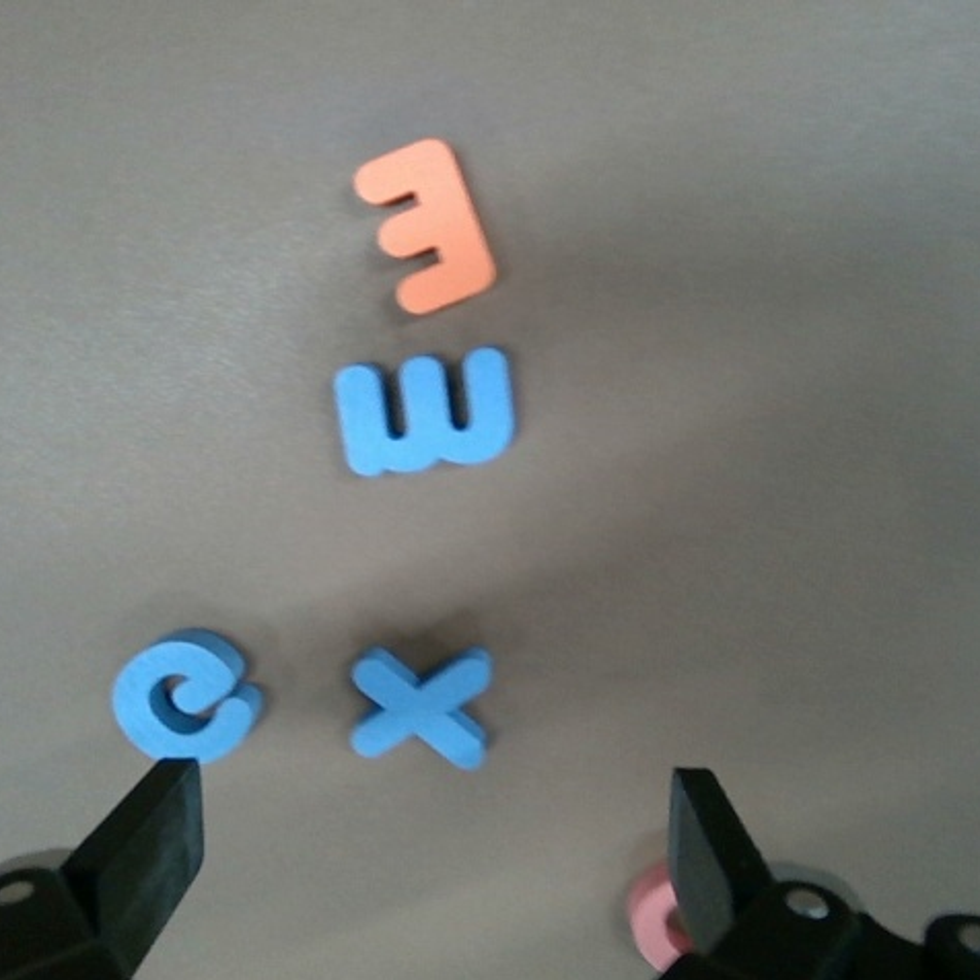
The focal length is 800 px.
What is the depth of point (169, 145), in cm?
16.5
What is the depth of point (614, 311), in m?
0.17
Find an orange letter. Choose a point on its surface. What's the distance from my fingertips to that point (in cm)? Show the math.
Where the fingertips would meet: at (436, 804), depth ≈ 16.4 cm
Orange letter: at (423, 169), depth ≈ 16.0 cm
Ahead = object depth − fingertip depth = 16.0 − 16.4 = -0.4 cm
Right of the fingertips ≈ -0.2 cm
Down from the fingertips ≈ -12.9 cm
Distance = √(ahead² + right² + down²) = √((-0.4)² + (-0.2)² + (-12.9)²) = 12.9 cm
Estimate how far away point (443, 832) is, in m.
0.20
